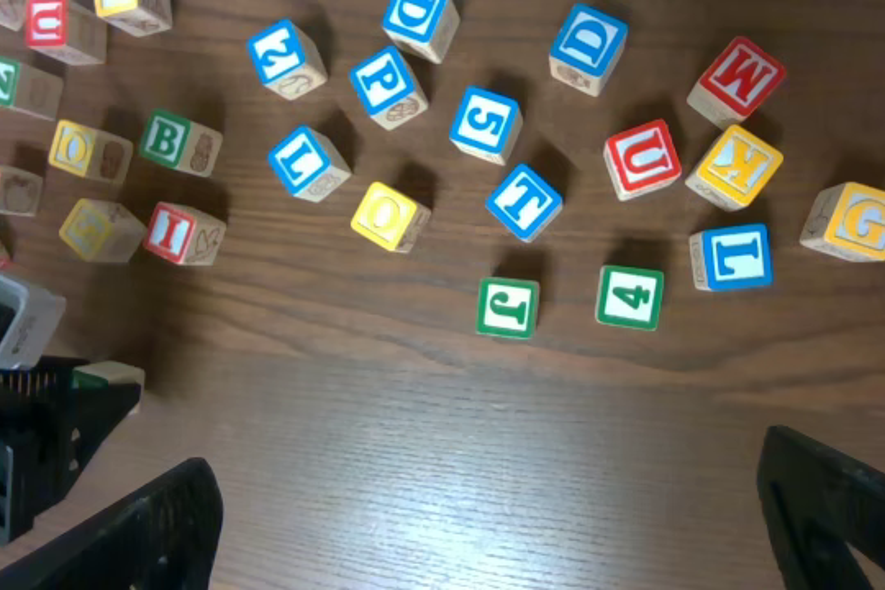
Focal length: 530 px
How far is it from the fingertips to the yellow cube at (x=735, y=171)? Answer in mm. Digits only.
231
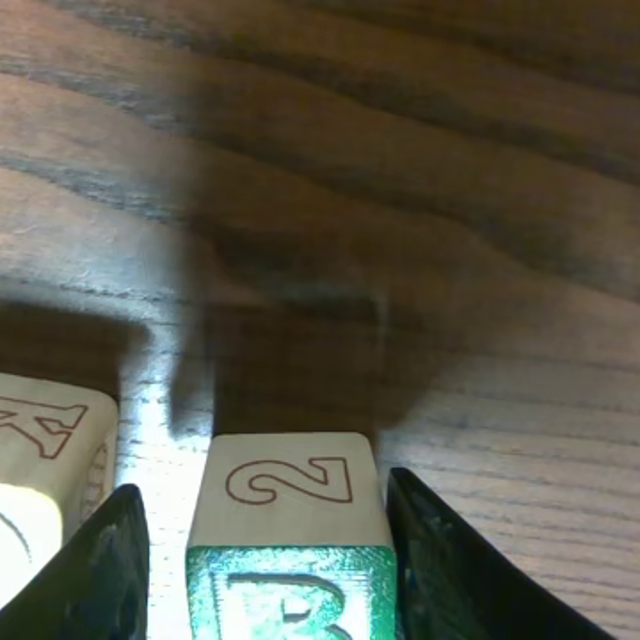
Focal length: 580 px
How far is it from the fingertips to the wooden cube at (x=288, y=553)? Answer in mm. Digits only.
17
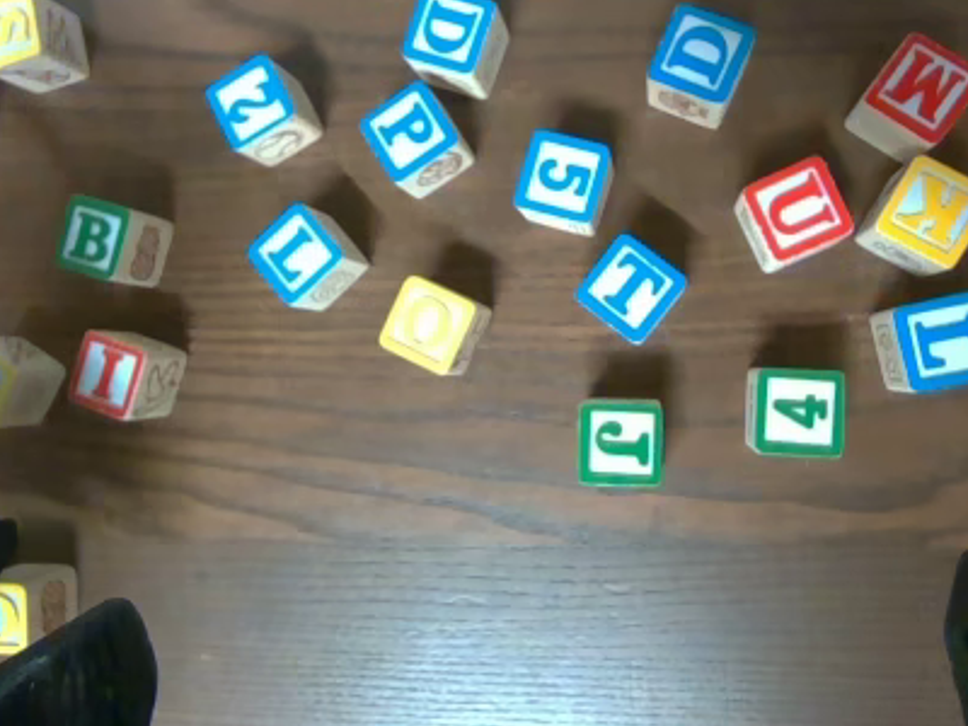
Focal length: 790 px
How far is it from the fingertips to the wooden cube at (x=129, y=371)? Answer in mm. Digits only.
275
